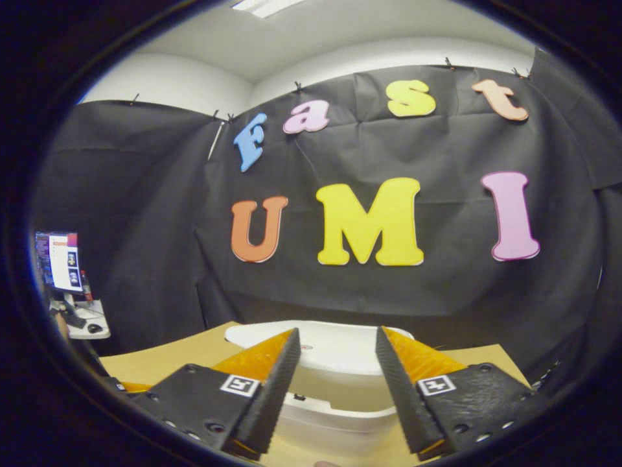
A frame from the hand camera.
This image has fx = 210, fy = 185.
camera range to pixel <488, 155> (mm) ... 420
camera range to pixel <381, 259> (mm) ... 592
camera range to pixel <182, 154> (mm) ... 1001
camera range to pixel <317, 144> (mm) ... 760
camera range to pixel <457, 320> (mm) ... 449
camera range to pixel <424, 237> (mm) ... 529
